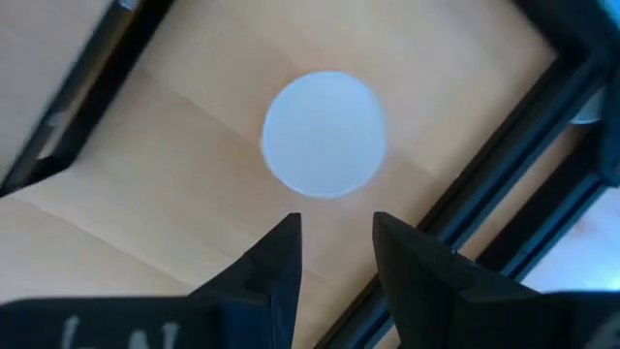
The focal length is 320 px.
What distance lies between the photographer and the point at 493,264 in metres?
0.204

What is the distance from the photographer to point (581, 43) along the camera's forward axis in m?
0.163

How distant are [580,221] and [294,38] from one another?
0.226 meters

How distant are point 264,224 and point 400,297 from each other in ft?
0.385

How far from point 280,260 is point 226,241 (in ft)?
0.426

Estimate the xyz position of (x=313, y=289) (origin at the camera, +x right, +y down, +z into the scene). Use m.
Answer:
(0.003, 0.076, 0.209)

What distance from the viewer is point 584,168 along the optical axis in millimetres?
186

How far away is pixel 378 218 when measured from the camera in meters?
0.106

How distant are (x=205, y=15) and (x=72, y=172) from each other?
10.8 centimetres

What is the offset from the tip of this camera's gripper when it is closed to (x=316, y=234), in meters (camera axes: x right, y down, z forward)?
(-0.006, 0.019, 0.088)

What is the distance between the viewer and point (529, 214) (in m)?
0.199

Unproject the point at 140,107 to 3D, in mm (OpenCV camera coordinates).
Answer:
(-86, -35, 162)

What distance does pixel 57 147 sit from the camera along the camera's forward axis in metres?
0.159

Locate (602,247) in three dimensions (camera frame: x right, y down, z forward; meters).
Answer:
(0.212, 0.053, 0.227)

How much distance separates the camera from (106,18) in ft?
0.369

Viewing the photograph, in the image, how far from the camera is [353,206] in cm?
19.5

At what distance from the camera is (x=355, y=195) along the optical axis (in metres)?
0.193

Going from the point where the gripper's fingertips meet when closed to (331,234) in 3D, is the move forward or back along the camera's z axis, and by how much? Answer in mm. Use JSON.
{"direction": "forward", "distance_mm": 90}

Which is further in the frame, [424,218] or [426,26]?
[424,218]

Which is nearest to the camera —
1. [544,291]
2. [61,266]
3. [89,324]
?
[89,324]

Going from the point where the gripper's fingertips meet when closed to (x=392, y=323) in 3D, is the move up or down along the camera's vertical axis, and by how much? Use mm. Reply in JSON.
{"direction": "down", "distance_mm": 75}

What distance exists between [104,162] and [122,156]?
0.41 inches

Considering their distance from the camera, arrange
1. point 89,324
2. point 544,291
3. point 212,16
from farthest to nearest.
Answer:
1. point 544,291
2. point 212,16
3. point 89,324

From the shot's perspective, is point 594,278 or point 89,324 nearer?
point 89,324

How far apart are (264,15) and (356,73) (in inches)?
2.21

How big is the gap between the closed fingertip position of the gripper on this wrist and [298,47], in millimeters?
102

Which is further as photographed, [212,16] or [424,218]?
[424,218]
